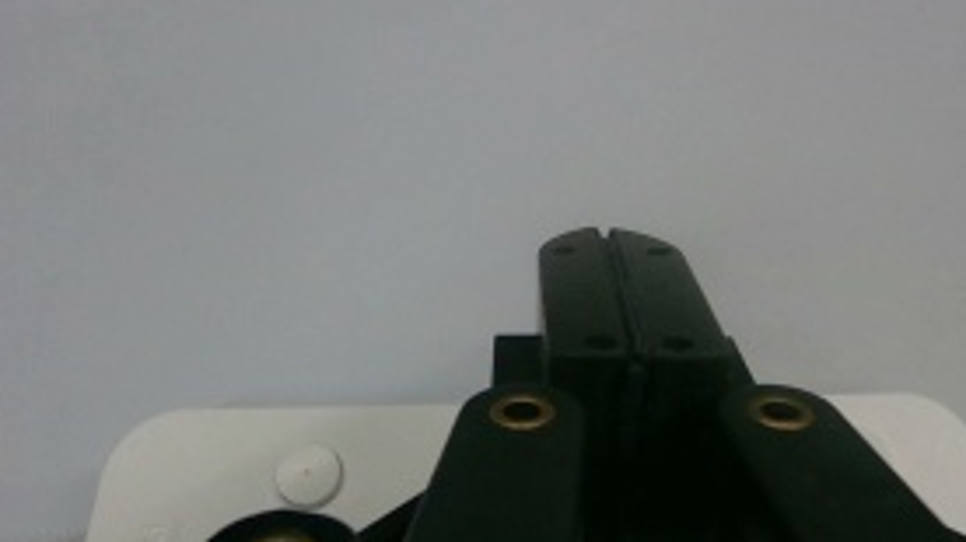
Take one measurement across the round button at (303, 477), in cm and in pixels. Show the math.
Physical span ≈ 1.5 cm
Endpoints: (274, 477), (341, 477)
Apparent span = 341 − 274 = 67 px
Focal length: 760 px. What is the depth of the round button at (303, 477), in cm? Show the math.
Depth = focal length × physical span ÷ apparent span = 760 × 1.5 ÷ 67 = 17.0 cm
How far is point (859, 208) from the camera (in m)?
0.25
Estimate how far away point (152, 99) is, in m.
0.26
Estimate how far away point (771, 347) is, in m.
0.23
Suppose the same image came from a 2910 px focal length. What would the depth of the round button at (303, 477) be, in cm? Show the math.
Depth = focal length × physical span ÷ apparent span = 2910 × 1.5 ÷ 67 = 65.1 cm
